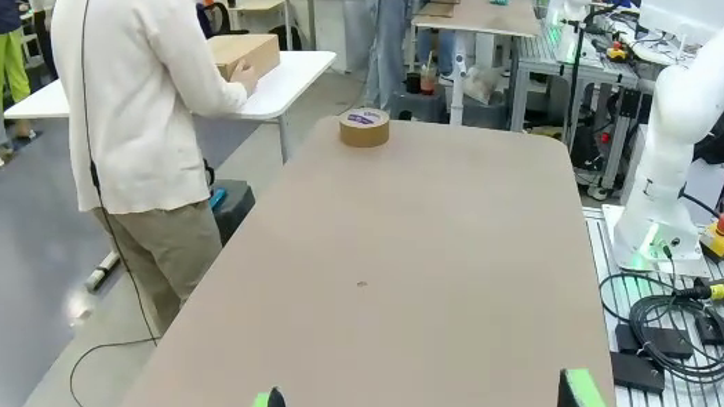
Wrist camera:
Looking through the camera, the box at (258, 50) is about 1.43 m away.
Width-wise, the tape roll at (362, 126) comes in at 0.10 m.
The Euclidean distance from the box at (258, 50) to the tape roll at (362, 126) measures 0.61 m.
